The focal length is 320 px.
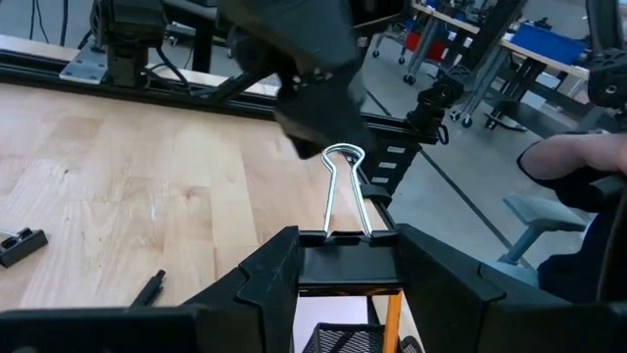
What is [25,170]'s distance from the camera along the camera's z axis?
0.329 meters

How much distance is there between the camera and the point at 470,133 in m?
3.813

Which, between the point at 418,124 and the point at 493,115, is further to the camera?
the point at 493,115

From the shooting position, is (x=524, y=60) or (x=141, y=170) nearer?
(x=141, y=170)

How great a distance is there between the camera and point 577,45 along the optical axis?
3.039 meters

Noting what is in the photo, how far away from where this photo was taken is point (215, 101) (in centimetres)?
54.3

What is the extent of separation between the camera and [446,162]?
9.493 ft

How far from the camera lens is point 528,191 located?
9.620ft

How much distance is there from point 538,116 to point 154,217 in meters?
4.221

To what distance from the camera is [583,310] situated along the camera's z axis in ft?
0.124

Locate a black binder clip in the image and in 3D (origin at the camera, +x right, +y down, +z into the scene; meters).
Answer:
(348, 259), at (0.010, 0.025, 0.098)

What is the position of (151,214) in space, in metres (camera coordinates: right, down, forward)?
(-0.174, 0.037, 0.334)

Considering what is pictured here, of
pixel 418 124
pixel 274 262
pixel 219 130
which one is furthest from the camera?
pixel 418 124

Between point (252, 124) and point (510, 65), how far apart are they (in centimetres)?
410.7

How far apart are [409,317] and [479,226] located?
2.126 meters

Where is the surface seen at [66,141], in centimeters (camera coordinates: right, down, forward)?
(-30.3, -4.6, 38.1)

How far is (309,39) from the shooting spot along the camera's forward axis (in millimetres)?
116

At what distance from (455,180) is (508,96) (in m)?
1.895
